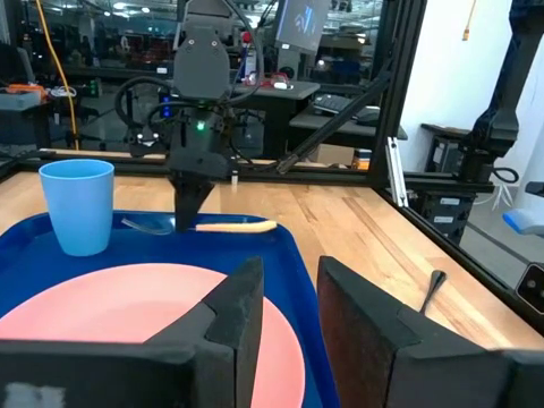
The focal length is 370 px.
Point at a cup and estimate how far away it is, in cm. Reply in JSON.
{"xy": [76, 179], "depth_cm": 39.8}
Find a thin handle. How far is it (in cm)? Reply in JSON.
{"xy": [265, 226], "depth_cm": 49.4}
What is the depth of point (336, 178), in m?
0.808
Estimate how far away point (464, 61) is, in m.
3.219
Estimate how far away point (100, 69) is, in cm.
315.6
